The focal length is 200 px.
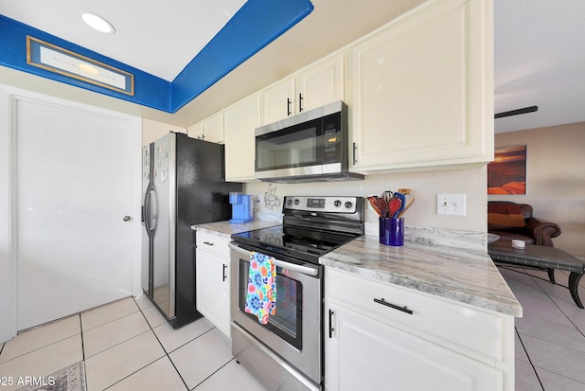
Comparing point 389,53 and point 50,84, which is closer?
point 389,53

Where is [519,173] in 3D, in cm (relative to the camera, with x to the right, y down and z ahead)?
(433, -41, 398)

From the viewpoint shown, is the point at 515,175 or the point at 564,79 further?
the point at 515,175

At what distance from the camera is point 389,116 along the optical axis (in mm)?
1105

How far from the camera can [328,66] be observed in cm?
134

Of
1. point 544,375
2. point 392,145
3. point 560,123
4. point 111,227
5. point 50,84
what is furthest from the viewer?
point 560,123

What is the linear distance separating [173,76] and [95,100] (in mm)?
757

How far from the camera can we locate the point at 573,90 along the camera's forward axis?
2.56 m

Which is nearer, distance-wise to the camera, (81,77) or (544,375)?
(544,375)

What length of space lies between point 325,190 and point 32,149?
103 inches

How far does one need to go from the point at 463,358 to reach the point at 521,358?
4.75 feet

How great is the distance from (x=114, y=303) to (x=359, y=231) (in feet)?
8.78

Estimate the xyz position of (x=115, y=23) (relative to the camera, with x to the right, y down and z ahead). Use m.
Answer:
(-1.26, -1.22, 1.45)

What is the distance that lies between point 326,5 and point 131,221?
8.79 ft

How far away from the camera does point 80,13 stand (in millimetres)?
1377

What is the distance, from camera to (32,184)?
1795 millimetres

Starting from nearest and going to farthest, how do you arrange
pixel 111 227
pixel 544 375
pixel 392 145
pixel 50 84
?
pixel 392 145
pixel 544 375
pixel 50 84
pixel 111 227

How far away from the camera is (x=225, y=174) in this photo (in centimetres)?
210

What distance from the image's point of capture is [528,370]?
135cm

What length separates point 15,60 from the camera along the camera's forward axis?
1.43 meters

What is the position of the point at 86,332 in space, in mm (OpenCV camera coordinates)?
(-1770, 1181, 1723)

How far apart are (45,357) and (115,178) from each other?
156cm

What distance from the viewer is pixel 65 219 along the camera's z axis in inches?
76.8
